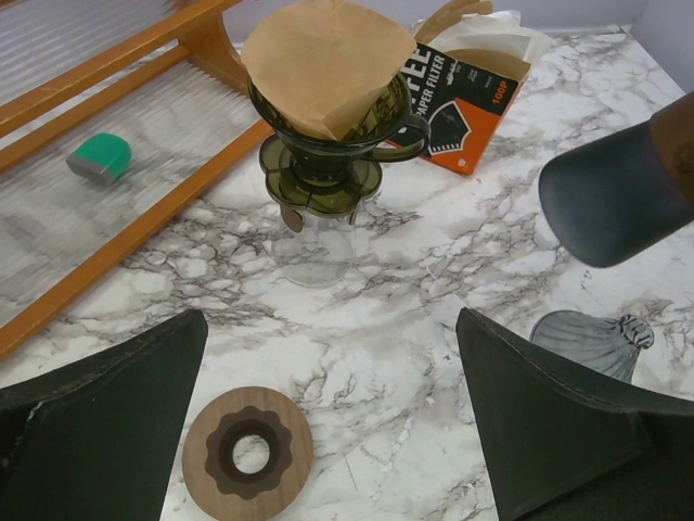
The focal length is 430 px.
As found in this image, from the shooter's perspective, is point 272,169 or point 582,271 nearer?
point 272,169

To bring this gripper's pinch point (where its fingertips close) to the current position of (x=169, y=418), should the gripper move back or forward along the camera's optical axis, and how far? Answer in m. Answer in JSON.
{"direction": "back", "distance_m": 0.029}

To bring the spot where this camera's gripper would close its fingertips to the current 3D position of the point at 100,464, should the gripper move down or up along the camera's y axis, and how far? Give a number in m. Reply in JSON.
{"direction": "down", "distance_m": 0.022}

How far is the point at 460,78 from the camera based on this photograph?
0.450m

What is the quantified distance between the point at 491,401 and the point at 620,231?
0.672 feet

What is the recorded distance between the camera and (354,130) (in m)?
0.270

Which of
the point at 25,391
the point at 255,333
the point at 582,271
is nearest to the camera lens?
the point at 25,391

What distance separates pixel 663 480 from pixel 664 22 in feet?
3.267

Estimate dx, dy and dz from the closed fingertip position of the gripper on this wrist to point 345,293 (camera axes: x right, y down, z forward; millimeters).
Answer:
(1, 10, 288)

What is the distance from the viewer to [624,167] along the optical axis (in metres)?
0.252

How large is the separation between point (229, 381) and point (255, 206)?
194mm

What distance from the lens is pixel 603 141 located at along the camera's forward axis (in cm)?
27.3

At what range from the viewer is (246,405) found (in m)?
0.345

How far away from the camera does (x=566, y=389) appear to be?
0.260 feet

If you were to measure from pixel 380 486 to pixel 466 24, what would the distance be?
1.451 ft

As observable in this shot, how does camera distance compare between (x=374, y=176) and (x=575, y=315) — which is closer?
(x=374, y=176)

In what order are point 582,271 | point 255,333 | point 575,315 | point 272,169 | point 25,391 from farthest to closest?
point 582,271
point 575,315
point 255,333
point 272,169
point 25,391

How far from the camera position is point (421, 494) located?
35.5 centimetres

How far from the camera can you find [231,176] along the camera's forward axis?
490mm

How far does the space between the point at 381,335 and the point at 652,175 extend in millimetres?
259

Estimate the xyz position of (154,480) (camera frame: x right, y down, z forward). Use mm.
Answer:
(-51, 56, 110)

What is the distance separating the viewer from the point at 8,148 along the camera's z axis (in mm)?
430

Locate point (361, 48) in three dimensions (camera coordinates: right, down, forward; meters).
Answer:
(0.007, -0.136, 0.265)

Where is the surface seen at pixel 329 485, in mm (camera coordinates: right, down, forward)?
(-18, 181, 349)

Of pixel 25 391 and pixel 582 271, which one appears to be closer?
pixel 25 391

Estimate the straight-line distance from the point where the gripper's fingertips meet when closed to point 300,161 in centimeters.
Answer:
18.2

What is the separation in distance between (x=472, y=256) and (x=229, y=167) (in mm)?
291
